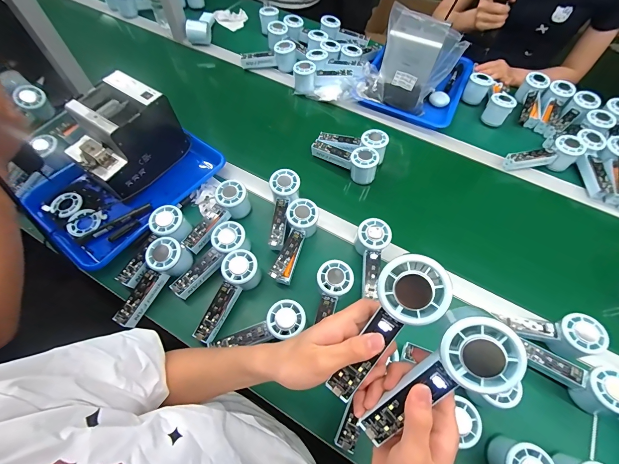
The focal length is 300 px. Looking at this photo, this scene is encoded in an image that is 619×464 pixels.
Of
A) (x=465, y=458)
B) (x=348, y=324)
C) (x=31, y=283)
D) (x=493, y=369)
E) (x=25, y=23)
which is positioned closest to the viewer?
(x=493, y=369)

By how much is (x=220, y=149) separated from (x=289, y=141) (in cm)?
37.2

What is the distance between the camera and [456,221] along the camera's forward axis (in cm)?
101.9

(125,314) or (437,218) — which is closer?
(125,314)

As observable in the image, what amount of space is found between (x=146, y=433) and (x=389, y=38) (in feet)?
2.539

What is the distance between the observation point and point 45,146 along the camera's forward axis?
60.5cm

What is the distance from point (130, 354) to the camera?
31.1 centimetres

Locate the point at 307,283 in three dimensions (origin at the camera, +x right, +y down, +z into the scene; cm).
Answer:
(-0.5, 9.4, 54.5)

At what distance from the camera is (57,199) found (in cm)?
59.1

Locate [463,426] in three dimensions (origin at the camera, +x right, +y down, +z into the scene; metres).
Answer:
(0.195, 0.247, 0.377)

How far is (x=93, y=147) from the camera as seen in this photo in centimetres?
52.9

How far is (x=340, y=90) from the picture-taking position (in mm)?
759

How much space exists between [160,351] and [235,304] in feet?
0.508

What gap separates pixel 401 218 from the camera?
1.075 m

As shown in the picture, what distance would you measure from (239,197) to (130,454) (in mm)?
401

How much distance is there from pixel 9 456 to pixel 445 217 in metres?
1.089

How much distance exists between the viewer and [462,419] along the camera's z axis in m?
0.380

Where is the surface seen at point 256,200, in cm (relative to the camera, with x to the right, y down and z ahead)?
(-10.8, -6.3, 60.1)

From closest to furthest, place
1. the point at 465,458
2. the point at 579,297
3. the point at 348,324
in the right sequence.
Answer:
the point at 348,324 < the point at 465,458 < the point at 579,297

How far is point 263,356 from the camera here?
29.1cm

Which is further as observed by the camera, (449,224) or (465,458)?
(449,224)

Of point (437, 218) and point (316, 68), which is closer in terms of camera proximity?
point (316, 68)

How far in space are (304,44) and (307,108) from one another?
21.1 cm
